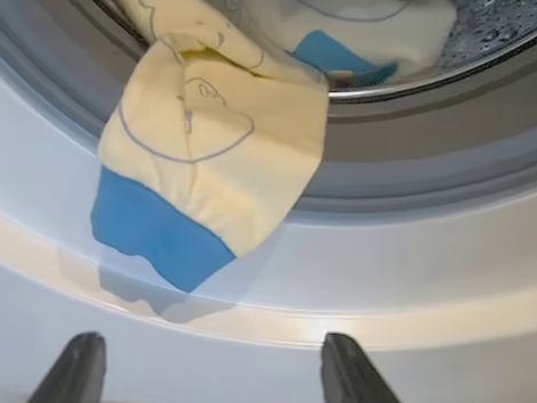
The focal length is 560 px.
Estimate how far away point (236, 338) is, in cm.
30.5
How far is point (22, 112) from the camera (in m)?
0.23
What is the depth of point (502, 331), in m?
0.28
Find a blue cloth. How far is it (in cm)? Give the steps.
Location: (141, 224)
Edge pixels: (96, 198), (216, 270)
Span in the image = sqrt((216 - 96)^2 + (270 - 198)^2) = 140 px
Physical span ≈ 6.1 cm
Depth = focal length * physical span / span in the image = 560 * 6.1 / 140 = 24.4 cm
